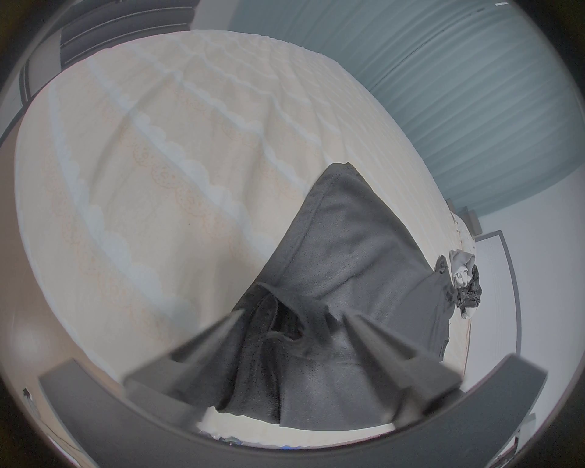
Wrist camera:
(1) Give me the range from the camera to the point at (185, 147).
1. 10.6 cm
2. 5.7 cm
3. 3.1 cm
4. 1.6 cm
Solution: 1
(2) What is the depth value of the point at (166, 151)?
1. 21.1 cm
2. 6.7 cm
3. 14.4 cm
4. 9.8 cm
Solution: 4
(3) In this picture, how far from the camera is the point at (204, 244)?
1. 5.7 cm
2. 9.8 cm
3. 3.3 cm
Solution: 2
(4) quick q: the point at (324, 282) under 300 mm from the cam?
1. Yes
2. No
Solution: 1
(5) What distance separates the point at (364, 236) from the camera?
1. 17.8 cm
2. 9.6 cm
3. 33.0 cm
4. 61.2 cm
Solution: 1
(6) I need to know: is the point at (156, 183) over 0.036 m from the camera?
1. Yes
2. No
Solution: 1
